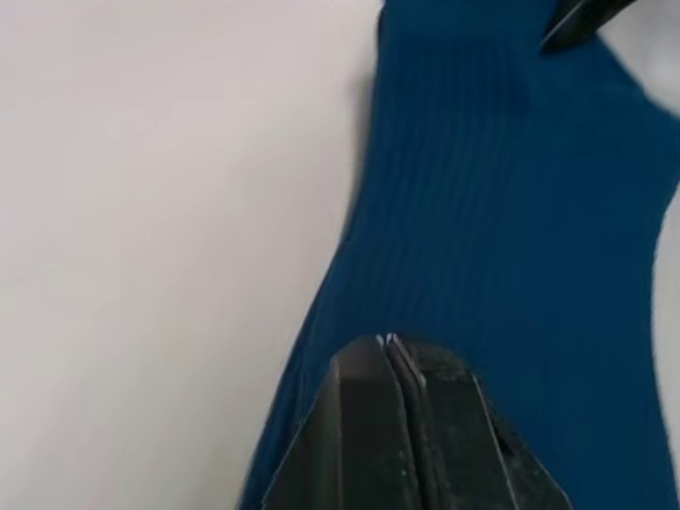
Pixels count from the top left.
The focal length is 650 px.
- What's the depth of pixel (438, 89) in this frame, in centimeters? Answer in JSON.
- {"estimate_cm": 18.1}
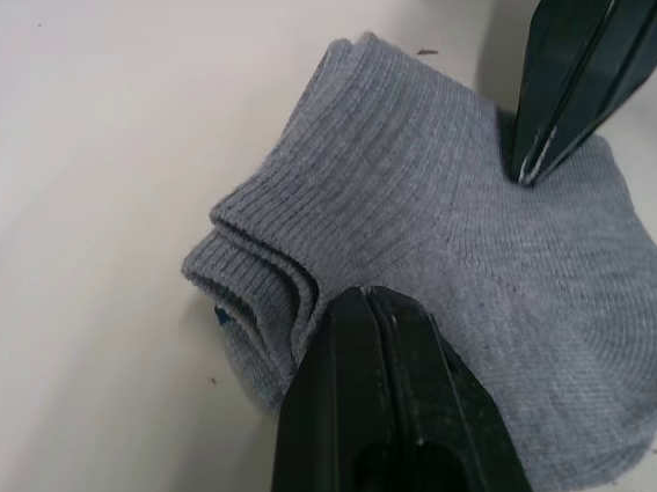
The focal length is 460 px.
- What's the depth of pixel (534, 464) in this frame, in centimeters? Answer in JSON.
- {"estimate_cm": 8.2}
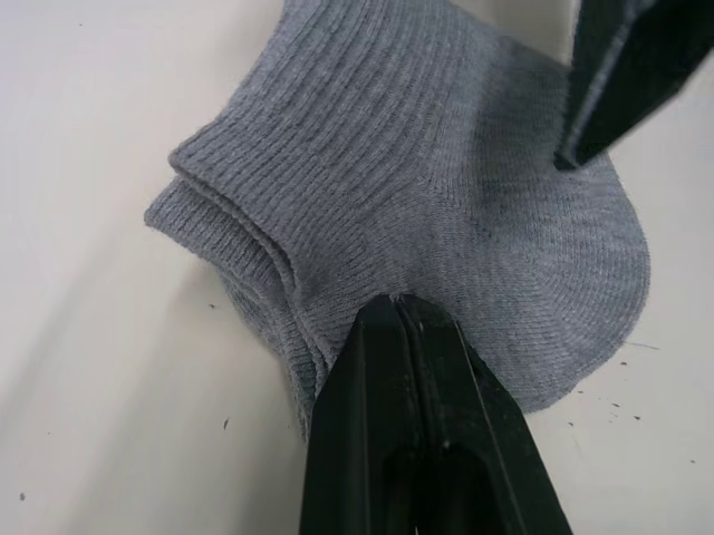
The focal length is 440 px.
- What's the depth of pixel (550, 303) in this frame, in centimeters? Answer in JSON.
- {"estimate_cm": 9.9}
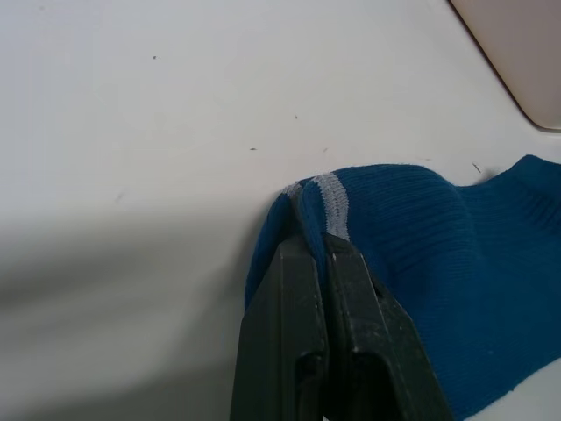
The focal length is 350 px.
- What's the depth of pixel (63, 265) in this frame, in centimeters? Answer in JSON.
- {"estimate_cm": 8.8}
